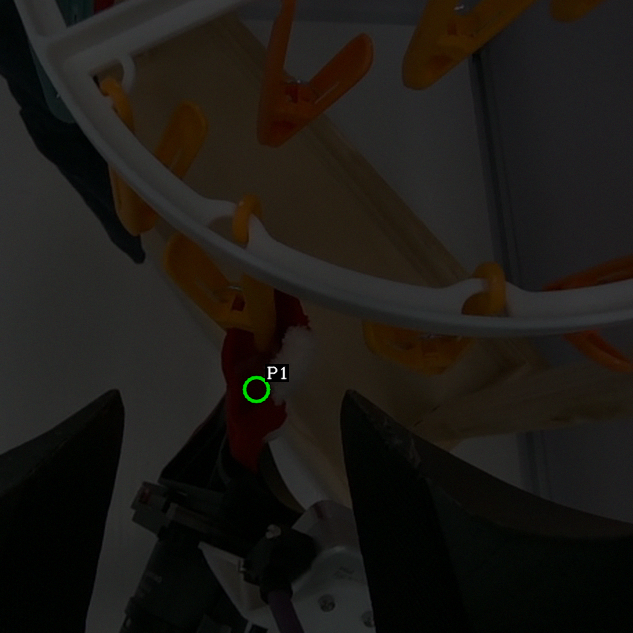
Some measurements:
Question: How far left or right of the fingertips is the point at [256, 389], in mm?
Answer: right 8

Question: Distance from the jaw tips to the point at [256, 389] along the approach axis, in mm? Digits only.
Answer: 24

